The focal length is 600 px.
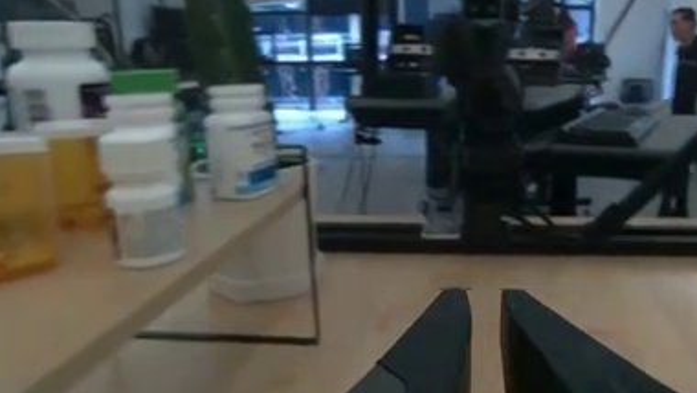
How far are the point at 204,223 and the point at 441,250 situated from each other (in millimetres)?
407

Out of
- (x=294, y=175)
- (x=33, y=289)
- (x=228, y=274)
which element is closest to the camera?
(x=33, y=289)

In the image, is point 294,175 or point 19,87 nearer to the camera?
point 19,87

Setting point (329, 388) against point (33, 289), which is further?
point (329, 388)

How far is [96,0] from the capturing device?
4.92 meters

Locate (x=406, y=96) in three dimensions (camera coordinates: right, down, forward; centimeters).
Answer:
(13.1, -22.0, 131.4)

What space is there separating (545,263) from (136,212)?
20.38 inches

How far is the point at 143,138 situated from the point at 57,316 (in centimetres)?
9.4

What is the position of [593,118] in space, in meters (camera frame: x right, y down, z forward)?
(0.538, -0.172, 1.251)

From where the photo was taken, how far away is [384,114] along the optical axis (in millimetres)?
1320

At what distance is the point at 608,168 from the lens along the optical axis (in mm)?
1048

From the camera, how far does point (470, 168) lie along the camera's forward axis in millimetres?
724

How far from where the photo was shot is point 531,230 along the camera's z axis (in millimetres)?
749

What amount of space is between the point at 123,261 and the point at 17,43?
21.0 centimetres

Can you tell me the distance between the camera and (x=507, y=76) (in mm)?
586

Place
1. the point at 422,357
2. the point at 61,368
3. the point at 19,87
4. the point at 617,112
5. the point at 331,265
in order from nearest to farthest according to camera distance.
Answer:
the point at 422,357 → the point at 61,368 → the point at 19,87 → the point at 331,265 → the point at 617,112

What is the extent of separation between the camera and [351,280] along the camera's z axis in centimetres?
68.2

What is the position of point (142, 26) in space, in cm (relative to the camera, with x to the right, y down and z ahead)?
(-164.4, -137.2, 511.9)

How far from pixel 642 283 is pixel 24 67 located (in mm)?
595

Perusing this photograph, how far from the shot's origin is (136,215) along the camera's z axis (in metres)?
0.31

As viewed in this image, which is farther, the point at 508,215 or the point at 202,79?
the point at 508,215

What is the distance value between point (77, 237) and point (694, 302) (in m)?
0.55

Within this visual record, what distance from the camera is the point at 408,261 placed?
0.73 meters
